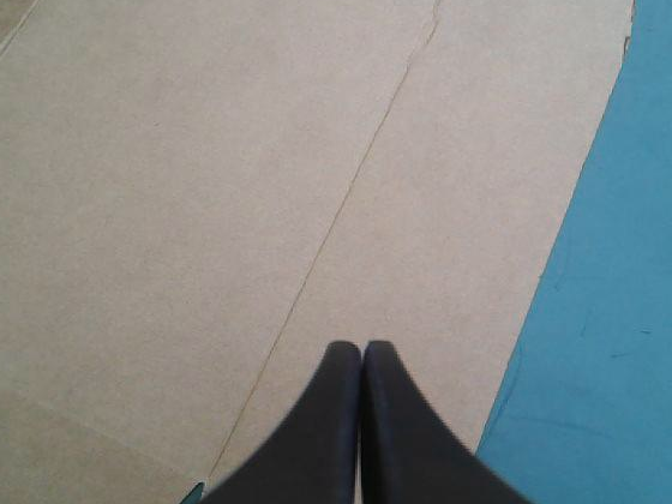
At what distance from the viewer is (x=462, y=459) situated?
0.259 ft

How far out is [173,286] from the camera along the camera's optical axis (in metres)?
0.272

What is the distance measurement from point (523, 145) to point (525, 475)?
15.1 centimetres

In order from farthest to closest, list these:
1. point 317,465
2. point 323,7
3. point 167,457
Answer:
1. point 323,7
2. point 167,457
3. point 317,465

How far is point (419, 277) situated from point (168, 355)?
11.7 cm

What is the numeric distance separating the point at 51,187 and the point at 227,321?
0.347 feet

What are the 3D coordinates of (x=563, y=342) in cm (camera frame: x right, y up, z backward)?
(10.2, -4.0, -26.5)

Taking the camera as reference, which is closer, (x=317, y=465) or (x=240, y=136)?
(x=317, y=465)

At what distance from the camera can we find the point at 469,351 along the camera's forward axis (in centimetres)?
26.4

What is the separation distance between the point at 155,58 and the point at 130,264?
10.7cm

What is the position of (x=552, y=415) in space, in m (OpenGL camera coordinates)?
(0.094, -0.071, -0.258)

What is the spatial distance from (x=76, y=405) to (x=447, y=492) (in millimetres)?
229

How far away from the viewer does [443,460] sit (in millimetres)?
78

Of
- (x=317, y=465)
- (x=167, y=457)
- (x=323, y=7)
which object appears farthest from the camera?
(x=323, y=7)

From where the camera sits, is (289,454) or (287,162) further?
(287,162)

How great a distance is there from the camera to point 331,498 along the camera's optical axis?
6.9 centimetres

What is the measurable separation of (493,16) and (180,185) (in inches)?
7.20

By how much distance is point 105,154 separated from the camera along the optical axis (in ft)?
0.942

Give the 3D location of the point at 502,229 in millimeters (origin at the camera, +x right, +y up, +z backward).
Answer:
(78, 10, -277)

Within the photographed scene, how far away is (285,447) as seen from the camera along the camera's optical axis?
82 mm

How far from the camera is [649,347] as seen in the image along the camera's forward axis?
264mm

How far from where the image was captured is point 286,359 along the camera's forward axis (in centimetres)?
26.4
